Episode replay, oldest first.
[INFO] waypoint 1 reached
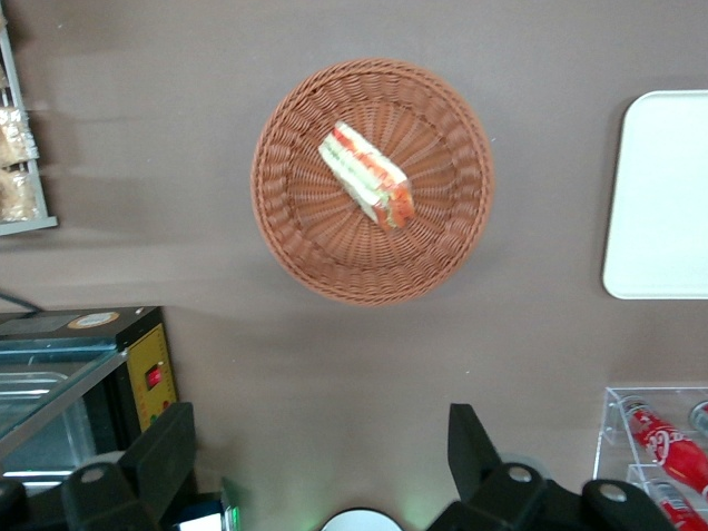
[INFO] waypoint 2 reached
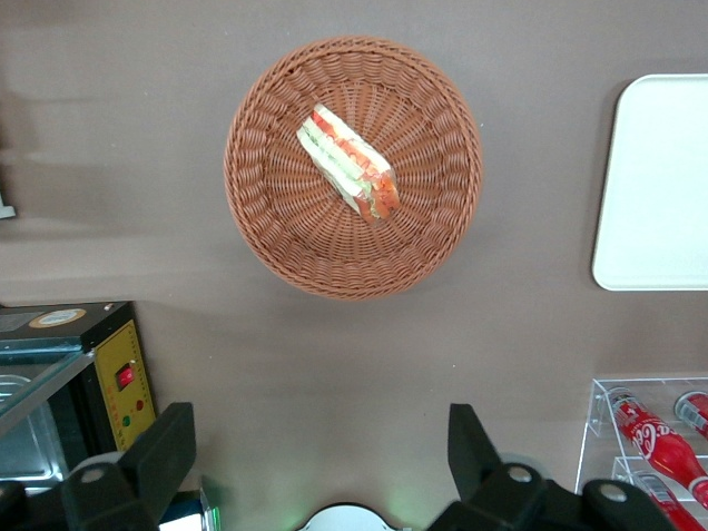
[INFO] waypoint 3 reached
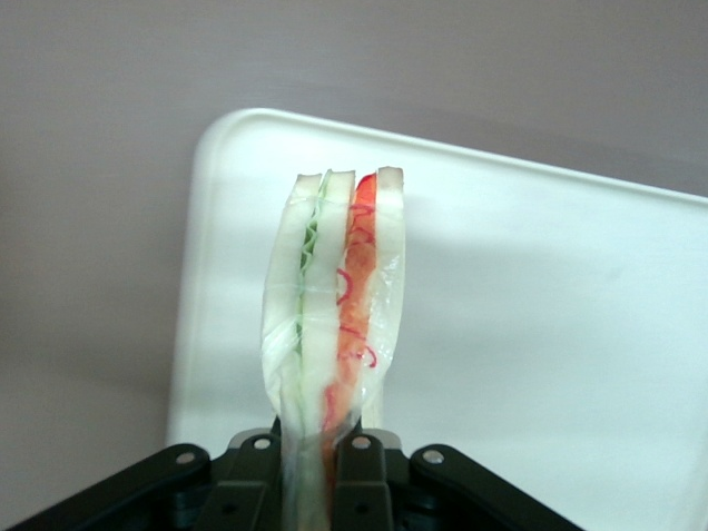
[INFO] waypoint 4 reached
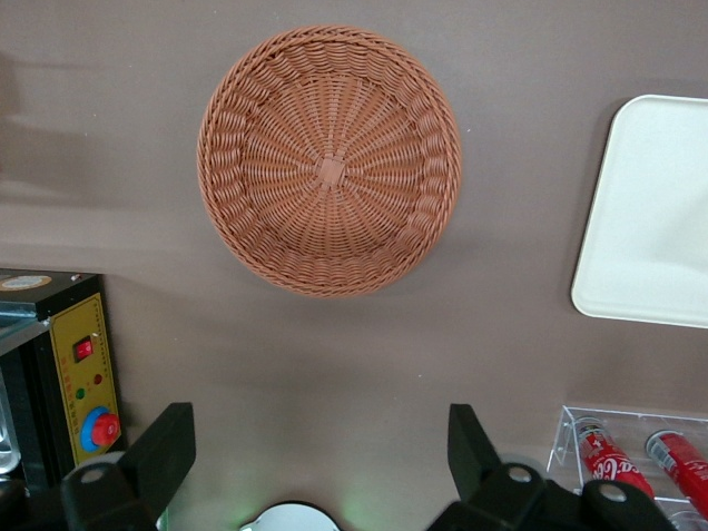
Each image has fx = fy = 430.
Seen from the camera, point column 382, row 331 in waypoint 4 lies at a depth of fifty-eight centimetres.
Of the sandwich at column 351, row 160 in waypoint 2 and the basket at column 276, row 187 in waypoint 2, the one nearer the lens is the sandwich.
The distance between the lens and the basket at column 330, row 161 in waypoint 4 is fifty-two centimetres.
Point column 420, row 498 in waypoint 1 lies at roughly sixty-eight centimetres from the camera.
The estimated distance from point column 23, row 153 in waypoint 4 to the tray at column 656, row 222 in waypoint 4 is seventy-nine centimetres.
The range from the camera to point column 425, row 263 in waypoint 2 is fifty-two centimetres.
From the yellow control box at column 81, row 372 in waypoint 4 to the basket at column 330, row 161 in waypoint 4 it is forty-one centimetres.
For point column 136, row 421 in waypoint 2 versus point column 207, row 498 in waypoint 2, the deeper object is point column 207, row 498 in waypoint 2.
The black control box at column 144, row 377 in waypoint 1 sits fifty-seven centimetres from the camera.
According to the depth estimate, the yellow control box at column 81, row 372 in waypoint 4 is fifty-five centimetres from the camera.
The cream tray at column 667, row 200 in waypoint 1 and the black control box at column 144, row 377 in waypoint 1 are seventy-two centimetres apart.
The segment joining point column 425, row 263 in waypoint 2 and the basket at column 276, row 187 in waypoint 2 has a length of twenty-one centimetres.
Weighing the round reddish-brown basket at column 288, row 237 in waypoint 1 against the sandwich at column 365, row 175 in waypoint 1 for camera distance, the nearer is the sandwich.
